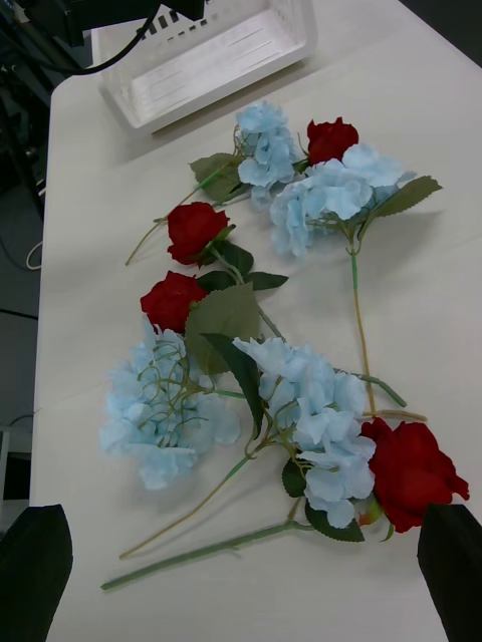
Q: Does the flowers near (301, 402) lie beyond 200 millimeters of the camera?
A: yes
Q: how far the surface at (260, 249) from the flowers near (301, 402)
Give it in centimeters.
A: ~26.3 centimeters
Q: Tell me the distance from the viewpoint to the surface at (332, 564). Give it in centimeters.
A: It's 33.0 centimeters away.
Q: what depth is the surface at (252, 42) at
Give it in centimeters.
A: Approximately 75.1 centimeters.
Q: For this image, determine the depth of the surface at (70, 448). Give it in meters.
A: 0.471 meters from the camera.
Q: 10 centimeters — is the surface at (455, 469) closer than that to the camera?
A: no
